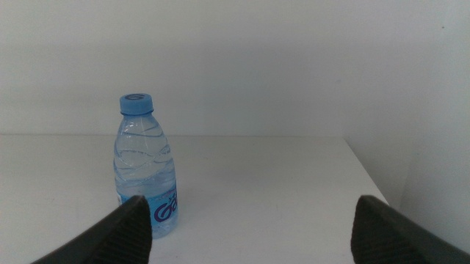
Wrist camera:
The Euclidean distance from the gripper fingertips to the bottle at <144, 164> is 24.5 centimetres.
